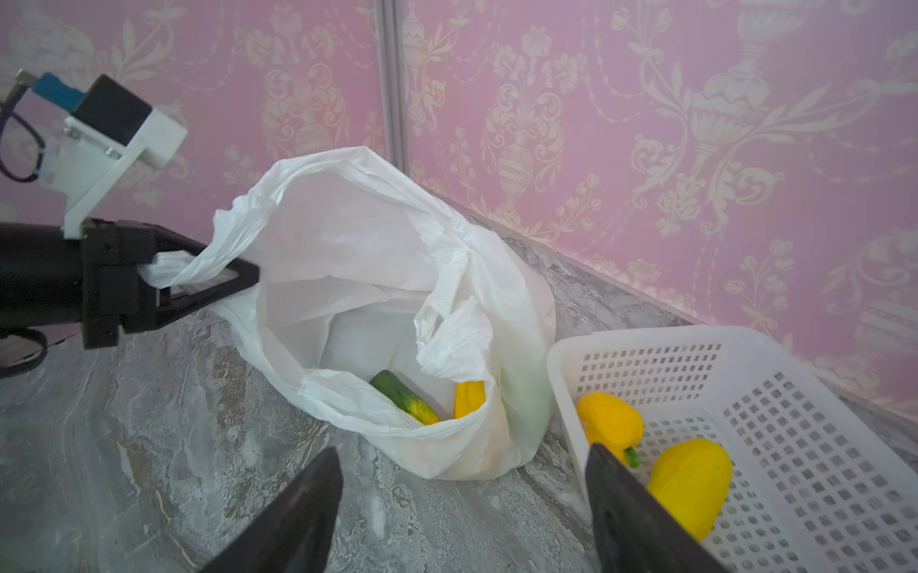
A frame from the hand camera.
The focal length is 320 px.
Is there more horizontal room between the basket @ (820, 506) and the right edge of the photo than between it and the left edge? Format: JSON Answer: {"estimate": "no"}
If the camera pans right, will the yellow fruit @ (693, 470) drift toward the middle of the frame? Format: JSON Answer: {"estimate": "yes"}
